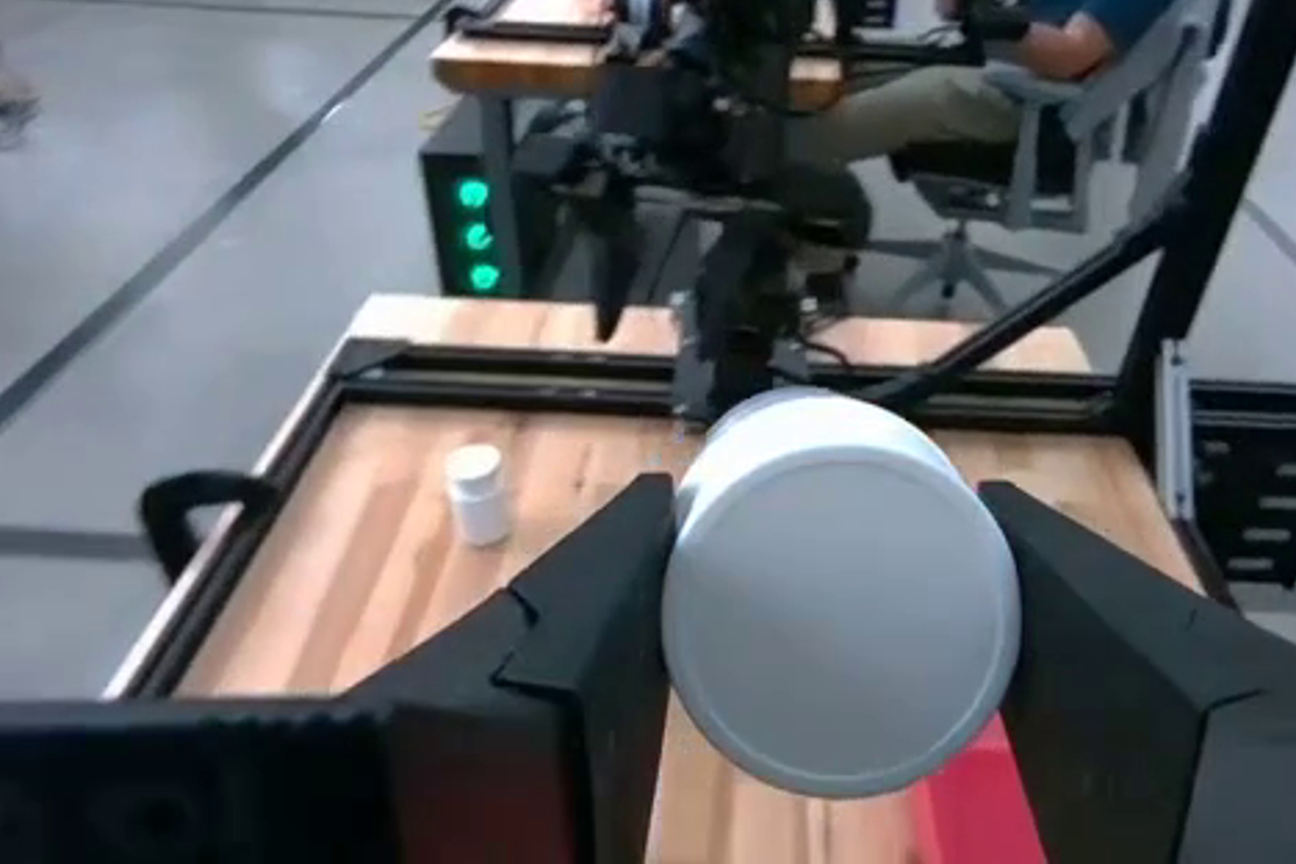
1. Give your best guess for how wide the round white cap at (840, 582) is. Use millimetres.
approx. 35 millimetres
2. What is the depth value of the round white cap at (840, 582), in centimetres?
approx. 8.5 centimetres
